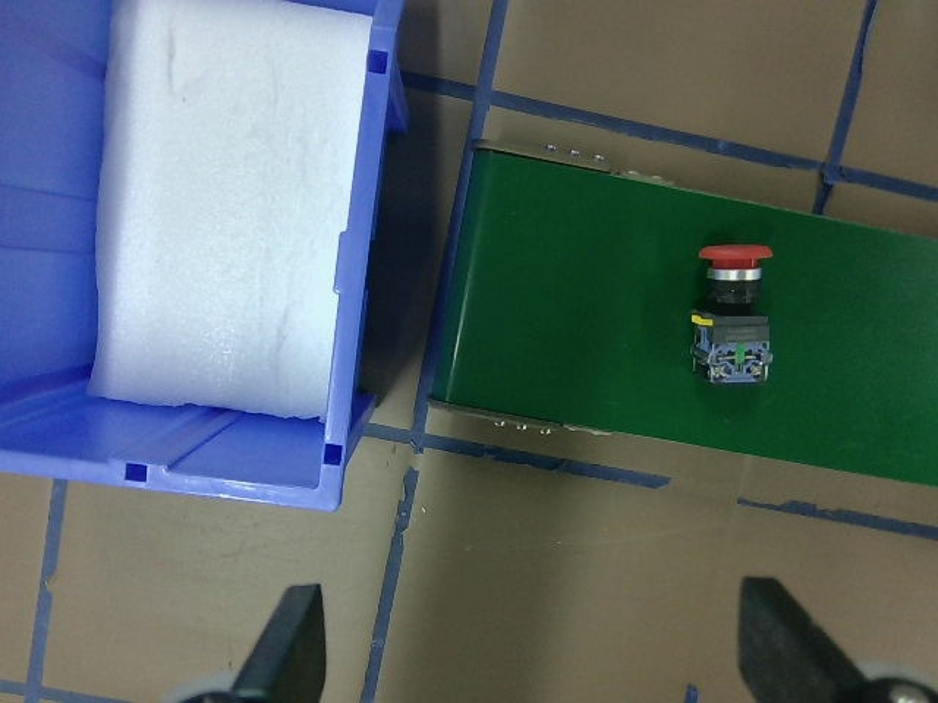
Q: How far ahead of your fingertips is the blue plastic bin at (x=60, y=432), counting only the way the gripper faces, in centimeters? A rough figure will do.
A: Something like 21 cm.
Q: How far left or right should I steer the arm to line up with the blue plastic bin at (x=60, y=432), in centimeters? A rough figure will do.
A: 24 cm to the left to line up with the blue plastic bin at (x=60, y=432).
